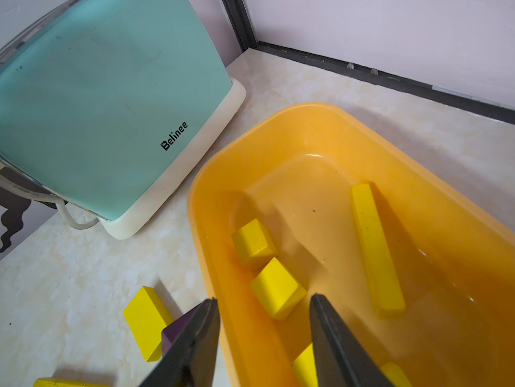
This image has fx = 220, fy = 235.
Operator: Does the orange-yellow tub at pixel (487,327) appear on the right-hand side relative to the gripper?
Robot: yes
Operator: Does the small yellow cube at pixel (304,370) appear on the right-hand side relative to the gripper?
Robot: yes
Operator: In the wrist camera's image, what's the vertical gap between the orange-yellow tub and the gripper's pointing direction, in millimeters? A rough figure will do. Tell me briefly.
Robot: 48 mm down.
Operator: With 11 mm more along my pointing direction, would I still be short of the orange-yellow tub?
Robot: yes
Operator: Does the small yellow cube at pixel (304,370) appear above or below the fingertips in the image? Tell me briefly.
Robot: The small yellow cube at pixel (304,370) appears below the fingertips in the image.
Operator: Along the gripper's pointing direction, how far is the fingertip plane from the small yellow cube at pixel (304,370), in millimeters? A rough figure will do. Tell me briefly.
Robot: The small yellow cube at pixel (304,370): 11 mm.
